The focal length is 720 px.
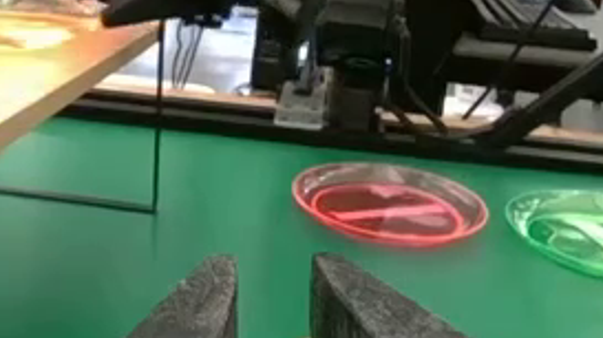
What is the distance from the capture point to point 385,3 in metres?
0.713

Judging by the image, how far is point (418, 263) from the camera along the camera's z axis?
53.1 cm

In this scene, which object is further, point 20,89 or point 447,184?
point 447,184

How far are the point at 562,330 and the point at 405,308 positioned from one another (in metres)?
0.419

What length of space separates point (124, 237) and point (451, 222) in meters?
0.261

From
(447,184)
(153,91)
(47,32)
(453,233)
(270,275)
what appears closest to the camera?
(47,32)

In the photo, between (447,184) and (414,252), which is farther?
(447,184)

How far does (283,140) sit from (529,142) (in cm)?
26.0

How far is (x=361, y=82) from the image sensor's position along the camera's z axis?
0.761 metres

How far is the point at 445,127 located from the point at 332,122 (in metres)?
0.120

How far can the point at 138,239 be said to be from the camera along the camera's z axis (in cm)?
51.8

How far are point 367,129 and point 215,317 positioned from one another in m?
0.694

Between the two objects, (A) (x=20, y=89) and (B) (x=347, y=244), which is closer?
(A) (x=20, y=89)

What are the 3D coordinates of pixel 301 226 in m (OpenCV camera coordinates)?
(-0.002, 0.045, 0.570)

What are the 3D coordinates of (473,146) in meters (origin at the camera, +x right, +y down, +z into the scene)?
(0.174, -0.023, 0.764)

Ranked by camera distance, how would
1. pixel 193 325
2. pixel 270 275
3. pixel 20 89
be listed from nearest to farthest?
1. pixel 193 325
2. pixel 20 89
3. pixel 270 275

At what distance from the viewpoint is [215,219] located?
562 millimetres

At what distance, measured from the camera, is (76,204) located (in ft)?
1.833

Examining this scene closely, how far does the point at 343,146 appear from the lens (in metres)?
0.754

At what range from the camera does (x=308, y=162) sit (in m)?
0.712

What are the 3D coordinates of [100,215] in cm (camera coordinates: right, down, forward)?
(-15.8, 3.6, 54.6)

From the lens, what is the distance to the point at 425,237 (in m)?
0.558

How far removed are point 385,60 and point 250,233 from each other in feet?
0.902
